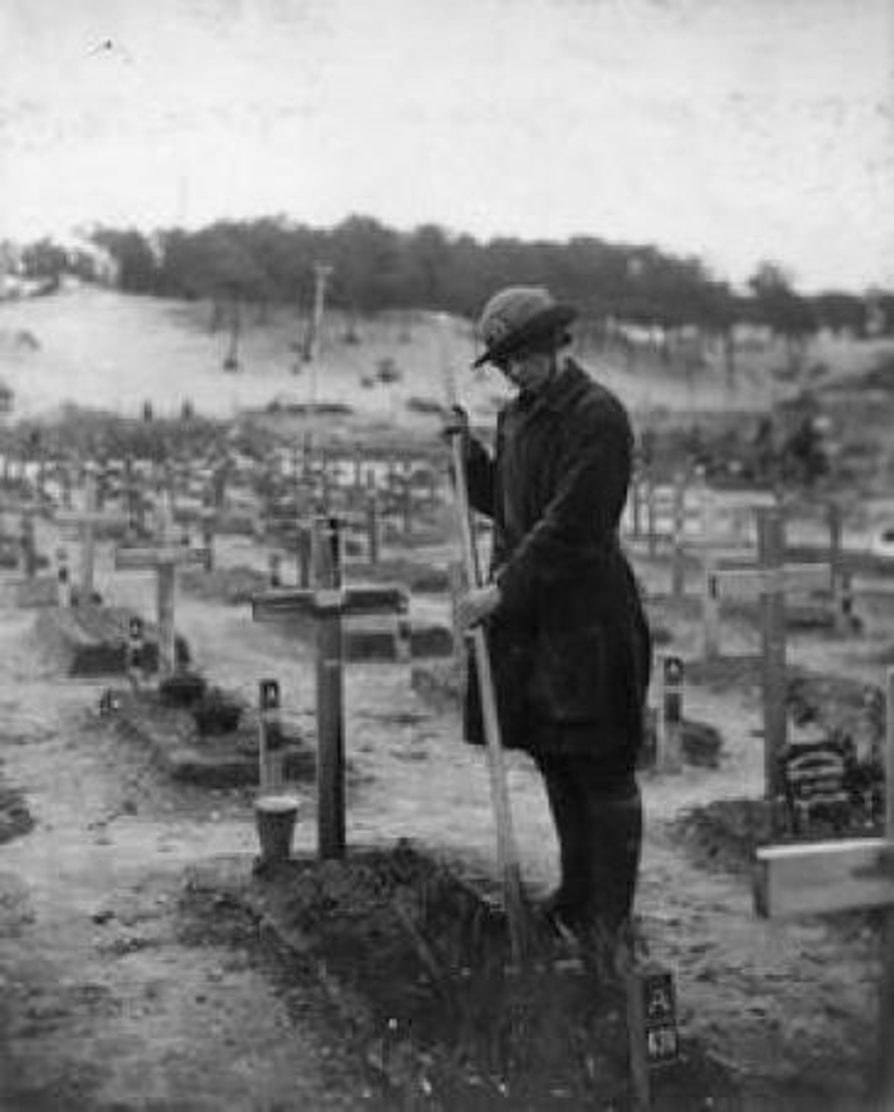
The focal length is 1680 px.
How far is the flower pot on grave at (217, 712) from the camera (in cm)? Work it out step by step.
Edges: (191, 713), (243, 713)
Real span ≈ 30.1 cm
Span in pixels = 243 - 191 = 52 px
Depth = focal length × real span / span in pixels = 1680 × 30.1 / 52 = 972.5 cm
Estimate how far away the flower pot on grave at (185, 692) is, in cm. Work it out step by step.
Edges: (157, 689), (208, 689)
Real span ≈ 31.1 cm
Span in pixels = 208 - 157 = 51 px
Depth = focal length × real span / span in pixels = 1680 × 31.1 / 51 = 1024.5 cm
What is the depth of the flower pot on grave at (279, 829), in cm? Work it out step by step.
Edges: (276, 794), (279, 863)
Real span ≈ 27.2 cm
Span in pixels = √((279 - 276)² + (863 - 794)²) = 69 px
Depth = focal length × real span / span in pixels = 1680 × 27.2 / 69 = 662.3 cm
